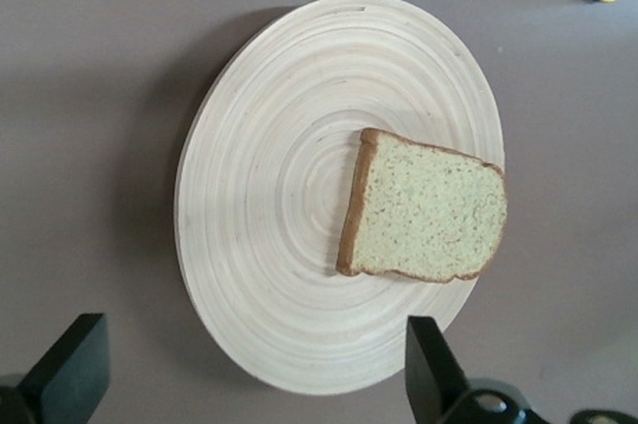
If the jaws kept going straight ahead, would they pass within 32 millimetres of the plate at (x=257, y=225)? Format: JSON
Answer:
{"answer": true}
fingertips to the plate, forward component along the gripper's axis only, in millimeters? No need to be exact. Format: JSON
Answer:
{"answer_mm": 230}
